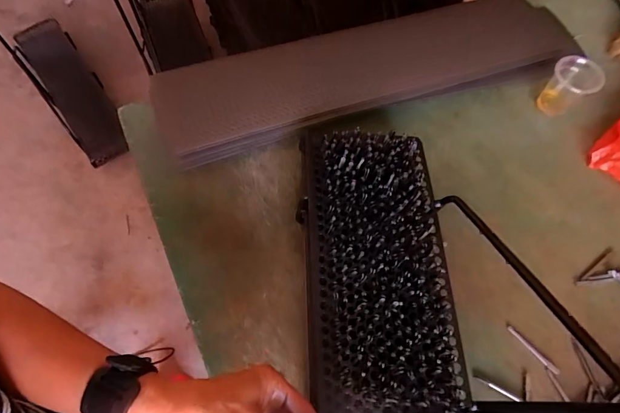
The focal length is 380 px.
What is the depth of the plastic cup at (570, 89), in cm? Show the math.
Edges: (536, 106), (602, 69)
Actual size ≈ 11.2 cm
Apparent size = √((602 - 536)² + (106 - 69)²) = 76 px
Depth = focal length × actual size / apparent size = 380 × 11.2 / 76 = 56.0 cm
